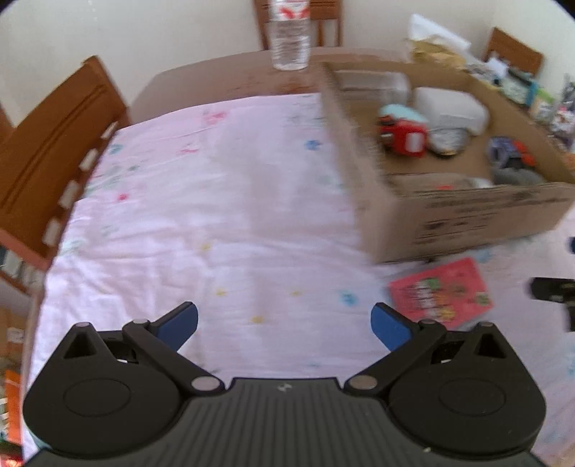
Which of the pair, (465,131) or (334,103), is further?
(465,131)

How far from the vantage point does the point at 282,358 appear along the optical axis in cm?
16.3

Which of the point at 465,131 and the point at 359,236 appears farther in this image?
the point at 465,131

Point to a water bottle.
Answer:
(289, 34)

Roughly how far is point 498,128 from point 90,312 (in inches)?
20.52

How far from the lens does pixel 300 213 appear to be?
0.23 meters

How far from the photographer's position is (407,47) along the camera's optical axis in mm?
419

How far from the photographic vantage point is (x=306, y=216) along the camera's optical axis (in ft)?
0.74

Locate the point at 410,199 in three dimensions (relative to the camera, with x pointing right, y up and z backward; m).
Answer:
(0.068, 0.022, -0.132)

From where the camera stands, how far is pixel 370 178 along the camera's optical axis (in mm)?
161

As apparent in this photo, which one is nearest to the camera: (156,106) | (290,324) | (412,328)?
(412,328)

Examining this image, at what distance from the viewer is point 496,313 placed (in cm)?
16.2

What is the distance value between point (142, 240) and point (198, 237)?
57 mm

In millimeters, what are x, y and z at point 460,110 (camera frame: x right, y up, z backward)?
(211, 156, -241)

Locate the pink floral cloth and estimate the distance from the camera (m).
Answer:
(215,215), 0.229 m

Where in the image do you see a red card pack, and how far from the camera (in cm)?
(440,293), 15.8 cm

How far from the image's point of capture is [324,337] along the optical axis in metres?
0.17

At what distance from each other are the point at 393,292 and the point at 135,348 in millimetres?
150

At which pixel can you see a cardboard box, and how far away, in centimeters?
(468,215), 14.9 centimeters

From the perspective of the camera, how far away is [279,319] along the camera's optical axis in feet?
0.58

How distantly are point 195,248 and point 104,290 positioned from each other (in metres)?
0.10
